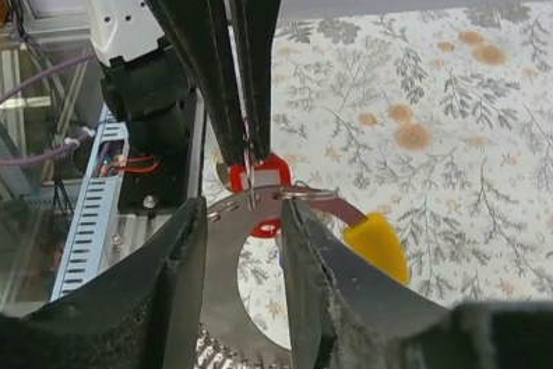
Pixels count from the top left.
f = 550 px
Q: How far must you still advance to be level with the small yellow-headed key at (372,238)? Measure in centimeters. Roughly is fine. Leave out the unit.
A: 2
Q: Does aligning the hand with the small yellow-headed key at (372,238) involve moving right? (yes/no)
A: yes
